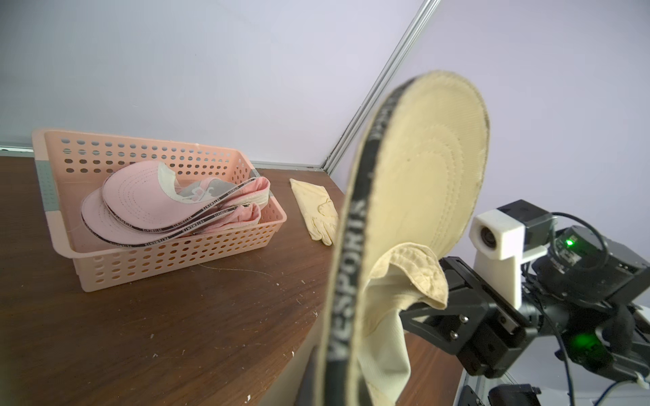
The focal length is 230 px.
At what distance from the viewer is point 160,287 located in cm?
32.4

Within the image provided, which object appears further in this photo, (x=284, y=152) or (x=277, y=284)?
(x=284, y=152)

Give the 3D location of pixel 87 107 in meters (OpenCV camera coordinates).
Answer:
(-0.384, -0.173, 0.369)

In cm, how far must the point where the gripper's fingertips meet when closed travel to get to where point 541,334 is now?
25.1

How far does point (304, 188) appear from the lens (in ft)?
2.27

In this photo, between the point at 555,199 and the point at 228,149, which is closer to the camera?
the point at 228,149

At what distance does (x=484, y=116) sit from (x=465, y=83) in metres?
0.03

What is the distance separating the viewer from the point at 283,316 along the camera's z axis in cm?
39.6

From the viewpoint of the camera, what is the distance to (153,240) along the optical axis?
0.26m

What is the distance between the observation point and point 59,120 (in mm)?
358

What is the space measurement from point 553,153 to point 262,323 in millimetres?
701

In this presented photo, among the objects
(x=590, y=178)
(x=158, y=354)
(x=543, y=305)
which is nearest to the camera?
(x=543, y=305)

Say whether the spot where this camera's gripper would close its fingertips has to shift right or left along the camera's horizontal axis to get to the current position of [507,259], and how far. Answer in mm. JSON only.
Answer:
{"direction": "right", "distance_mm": 157}

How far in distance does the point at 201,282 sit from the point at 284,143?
45.6cm

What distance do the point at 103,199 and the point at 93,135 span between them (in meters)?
0.11

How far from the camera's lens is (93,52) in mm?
332

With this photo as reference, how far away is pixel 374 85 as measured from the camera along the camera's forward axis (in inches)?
28.83

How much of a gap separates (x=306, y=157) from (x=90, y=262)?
64.0 centimetres

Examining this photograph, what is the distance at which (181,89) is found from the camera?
16.99 inches

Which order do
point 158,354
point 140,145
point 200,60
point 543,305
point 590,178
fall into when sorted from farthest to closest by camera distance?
point 590,178 > point 200,60 > point 140,145 > point 158,354 > point 543,305

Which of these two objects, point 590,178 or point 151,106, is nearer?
point 151,106

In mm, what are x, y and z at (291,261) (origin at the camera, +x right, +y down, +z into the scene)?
(-71, 82, 488)

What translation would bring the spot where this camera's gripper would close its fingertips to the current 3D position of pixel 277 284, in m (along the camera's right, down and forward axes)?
(-0.091, 0.063, 0.336)

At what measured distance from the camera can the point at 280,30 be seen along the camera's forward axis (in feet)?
1.49

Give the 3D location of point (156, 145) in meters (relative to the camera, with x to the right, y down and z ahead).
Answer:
(-0.288, -0.121, 0.389)

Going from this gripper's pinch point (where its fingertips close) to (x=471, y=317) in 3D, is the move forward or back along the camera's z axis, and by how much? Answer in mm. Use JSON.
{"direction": "forward", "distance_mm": 107}

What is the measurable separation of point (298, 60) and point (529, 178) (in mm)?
605
